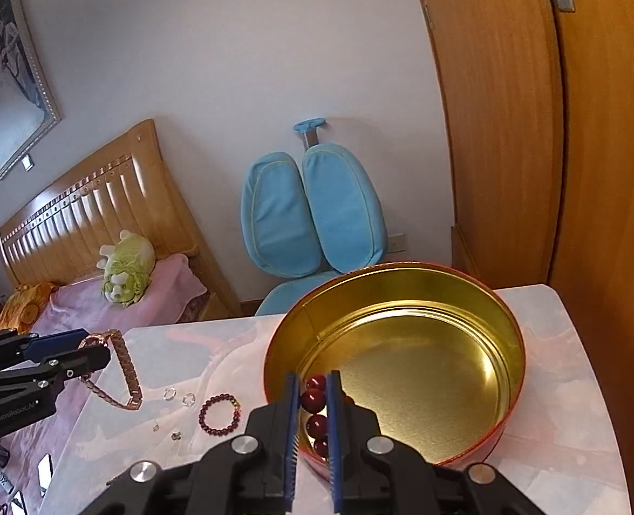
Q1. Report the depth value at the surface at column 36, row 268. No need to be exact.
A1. Roughly 156 cm

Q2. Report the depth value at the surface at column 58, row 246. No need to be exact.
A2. Roughly 145 cm

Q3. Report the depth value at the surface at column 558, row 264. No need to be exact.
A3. Roughly 47 cm

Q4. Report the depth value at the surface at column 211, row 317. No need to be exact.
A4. Roughly 139 cm

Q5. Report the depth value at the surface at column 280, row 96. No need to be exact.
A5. Roughly 107 cm

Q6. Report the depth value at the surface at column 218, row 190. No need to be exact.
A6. Roughly 131 cm

